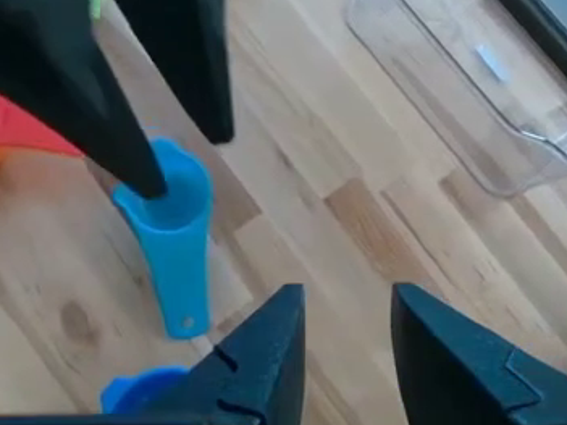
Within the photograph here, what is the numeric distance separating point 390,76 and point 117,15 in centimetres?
23.6

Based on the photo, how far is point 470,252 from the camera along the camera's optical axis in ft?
1.386

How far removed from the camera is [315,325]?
1.272 ft

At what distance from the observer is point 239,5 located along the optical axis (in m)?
0.458

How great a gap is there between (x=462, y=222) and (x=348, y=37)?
19.0 centimetres

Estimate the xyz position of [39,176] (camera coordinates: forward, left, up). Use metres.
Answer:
(0.389, 0.178, 0.026)

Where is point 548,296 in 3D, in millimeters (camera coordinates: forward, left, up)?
(421, -218, -69)

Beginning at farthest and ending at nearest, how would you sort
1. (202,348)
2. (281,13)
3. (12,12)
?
(281,13), (202,348), (12,12)

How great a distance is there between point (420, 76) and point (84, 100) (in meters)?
0.371

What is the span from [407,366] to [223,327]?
11.72 inches

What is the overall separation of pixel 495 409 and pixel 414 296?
0.121ft

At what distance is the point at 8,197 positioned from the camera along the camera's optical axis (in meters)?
0.382

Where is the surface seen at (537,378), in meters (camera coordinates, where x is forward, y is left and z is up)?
(0.065, -0.032, -0.021)

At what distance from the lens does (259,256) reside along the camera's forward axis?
397mm

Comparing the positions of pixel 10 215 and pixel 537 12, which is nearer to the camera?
pixel 10 215

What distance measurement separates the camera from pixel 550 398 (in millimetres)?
60

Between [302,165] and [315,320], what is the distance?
0.404ft

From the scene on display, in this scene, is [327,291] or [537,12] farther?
[537,12]

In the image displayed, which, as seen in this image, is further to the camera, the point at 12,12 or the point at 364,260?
the point at 364,260

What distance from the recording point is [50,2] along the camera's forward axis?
0.131 meters

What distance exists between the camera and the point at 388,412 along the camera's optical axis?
0.377 metres

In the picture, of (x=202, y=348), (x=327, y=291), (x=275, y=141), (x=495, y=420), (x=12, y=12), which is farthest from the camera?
(x=275, y=141)

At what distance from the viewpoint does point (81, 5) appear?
0.140m
